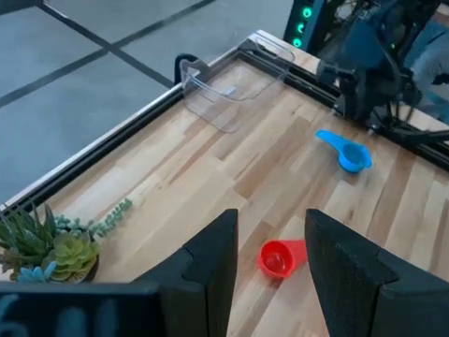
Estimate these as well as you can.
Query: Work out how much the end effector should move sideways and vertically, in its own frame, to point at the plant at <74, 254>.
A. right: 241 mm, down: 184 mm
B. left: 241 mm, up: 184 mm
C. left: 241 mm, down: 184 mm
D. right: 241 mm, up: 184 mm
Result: C
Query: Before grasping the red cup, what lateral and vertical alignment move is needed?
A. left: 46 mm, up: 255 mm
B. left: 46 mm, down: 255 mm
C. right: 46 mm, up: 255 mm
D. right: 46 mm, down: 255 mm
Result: D
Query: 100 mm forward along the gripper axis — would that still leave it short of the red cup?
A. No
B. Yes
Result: B
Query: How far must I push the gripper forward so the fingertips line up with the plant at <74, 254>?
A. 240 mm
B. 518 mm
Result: A
